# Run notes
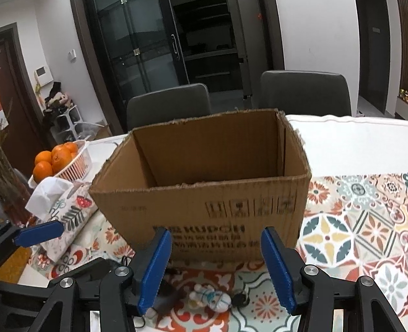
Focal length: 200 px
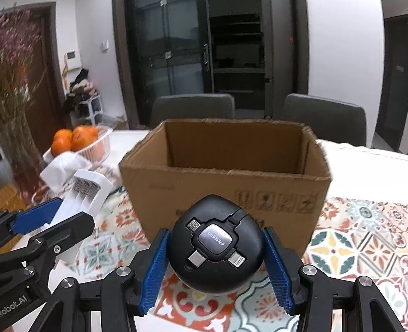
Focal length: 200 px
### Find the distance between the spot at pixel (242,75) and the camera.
Around 304.3 cm

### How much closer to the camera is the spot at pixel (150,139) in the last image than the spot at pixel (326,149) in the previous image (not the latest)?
12.0 cm

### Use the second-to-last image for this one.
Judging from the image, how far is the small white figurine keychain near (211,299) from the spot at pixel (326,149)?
Around 40.3 cm

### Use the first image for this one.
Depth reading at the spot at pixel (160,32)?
Around 126.7 cm

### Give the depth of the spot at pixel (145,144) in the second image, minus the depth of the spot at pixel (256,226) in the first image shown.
8.3 cm

